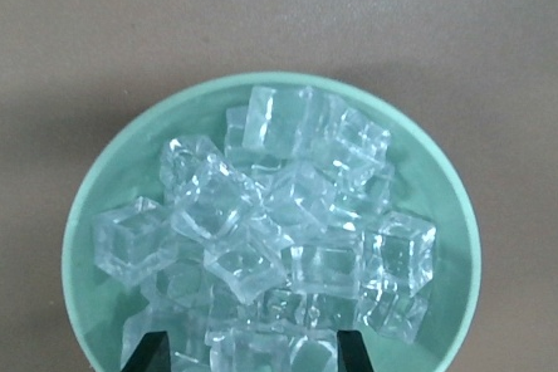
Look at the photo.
- the ice @ (270, 251) height off gripper centerline, wrist view: 3.3 centimeters up.
- lateral correction for the ice @ (270, 251): 0.6 centimeters to the right.
- forward distance from the gripper tips along the gripper's pointing direction to the ice @ (270, 251): 0.8 centimeters.
